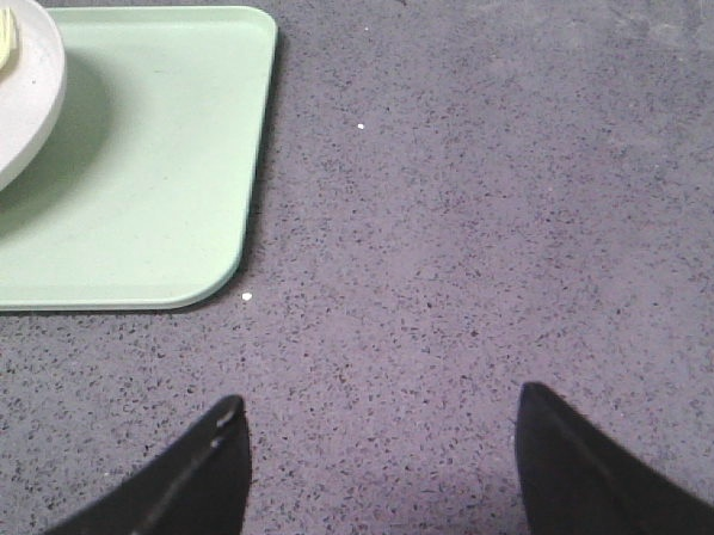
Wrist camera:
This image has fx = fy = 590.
In order to align with the plate seen at (x=32, y=78), should the arm translate left or right?
=> left
Identify whether the end effector should move up or down in the wrist image to point at the plate seen at (x=32, y=78).
=> up
Identify whether the tray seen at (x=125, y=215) is left or right of the gripper in the image.
=> left
Teleop check — nudging the hand 10 centimetres forward, would it still be short of the plate seen at (x=32, y=78)? (Y/N)
=> Y
